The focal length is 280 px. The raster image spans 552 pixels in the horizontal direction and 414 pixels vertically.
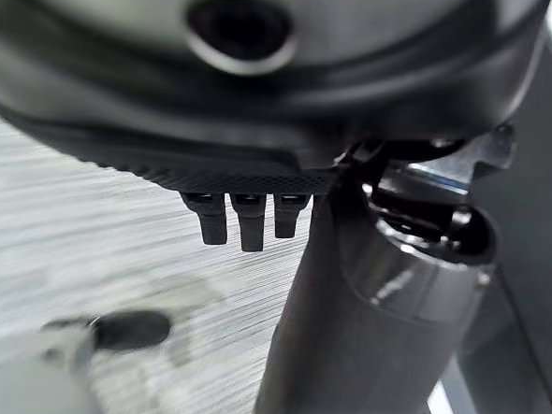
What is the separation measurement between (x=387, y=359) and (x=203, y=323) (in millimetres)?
574

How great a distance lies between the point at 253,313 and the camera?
1.964 feet

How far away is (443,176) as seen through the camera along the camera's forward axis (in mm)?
60

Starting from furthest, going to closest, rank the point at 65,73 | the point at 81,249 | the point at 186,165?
the point at 81,249, the point at 186,165, the point at 65,73

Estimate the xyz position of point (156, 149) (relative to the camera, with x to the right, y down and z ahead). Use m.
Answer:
(-0.026, -0.012, 0.064)

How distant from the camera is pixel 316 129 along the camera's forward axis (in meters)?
0.055

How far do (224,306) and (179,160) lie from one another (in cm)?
57.0

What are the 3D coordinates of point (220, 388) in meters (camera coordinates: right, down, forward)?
(-0.110, 0.358, 0.546)

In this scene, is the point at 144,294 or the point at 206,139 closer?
the point at 206,139

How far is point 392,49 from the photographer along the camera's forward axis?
0.044m

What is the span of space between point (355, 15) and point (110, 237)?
61.6 cm

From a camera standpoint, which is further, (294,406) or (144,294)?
(144,294)

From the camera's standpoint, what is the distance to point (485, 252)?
58mm

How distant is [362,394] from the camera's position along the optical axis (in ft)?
0.203

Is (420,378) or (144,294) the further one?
(144,294)

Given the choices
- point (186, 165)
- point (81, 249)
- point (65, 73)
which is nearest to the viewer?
point (65, 73)

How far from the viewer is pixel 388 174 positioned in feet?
0.202

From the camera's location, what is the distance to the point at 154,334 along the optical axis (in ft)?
1.723

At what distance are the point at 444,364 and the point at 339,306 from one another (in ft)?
0.089

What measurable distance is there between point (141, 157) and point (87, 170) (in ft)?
2.008

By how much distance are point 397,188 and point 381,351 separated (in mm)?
36

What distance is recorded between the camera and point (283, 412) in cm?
7.5

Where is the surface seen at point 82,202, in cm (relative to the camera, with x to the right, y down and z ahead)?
(-36.3, -0.7, 56.1)
